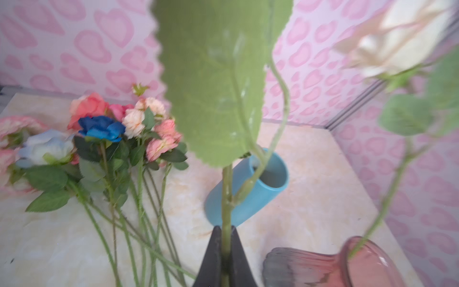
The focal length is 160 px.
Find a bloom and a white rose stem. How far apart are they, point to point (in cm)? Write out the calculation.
Bloom: pixel (99, 127), depth ≈ 30.3 cm
White rose stem: pixel (227, 204), depth ≈ 9.0 cm
Offset in the image plane ≈ 24.4 cm
Depth offset = 30.3 - 9.0 = 21.3 cm
Straight-line distance = sqrt(offset in the image plane^2 + depth offset^2) = sqrt(24.4^2 + 21.3^2) = 32.4 cm
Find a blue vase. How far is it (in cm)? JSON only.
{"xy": [260, 194], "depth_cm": 23.5}
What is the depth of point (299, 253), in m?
0.305
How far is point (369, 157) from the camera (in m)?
0.677
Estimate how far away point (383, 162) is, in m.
0.634
